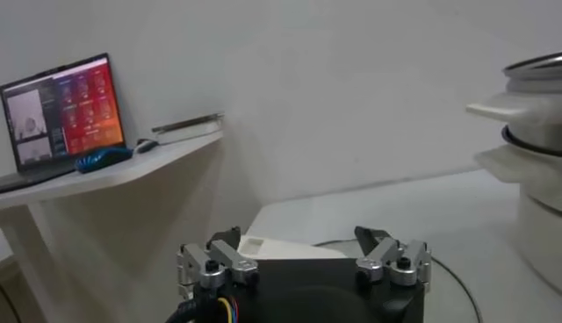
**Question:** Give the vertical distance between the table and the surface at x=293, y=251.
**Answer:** 3.2 inches.

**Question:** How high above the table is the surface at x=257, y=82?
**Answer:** 11.5 inches.

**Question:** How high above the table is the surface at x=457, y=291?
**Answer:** 0.0 inches.

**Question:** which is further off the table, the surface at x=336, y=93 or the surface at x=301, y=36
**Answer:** The surface at x=301, y=36.

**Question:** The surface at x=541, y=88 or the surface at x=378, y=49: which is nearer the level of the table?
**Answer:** The surface at x=541, y=88.

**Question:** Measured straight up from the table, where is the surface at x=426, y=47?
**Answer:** 10.7 inches.

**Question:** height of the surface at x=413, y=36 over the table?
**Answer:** 11.8 inches.

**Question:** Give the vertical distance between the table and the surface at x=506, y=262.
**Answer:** 0.0 inches.

